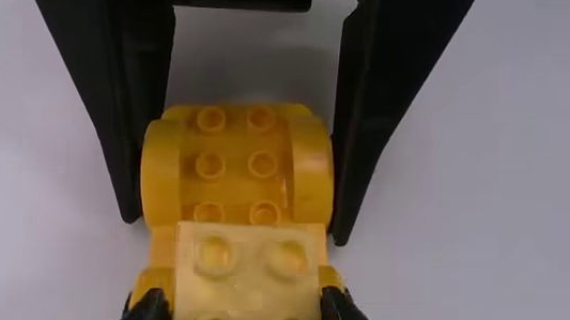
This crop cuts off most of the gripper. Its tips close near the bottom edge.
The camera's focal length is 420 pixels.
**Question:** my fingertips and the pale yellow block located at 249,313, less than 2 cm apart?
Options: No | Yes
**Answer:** Yes

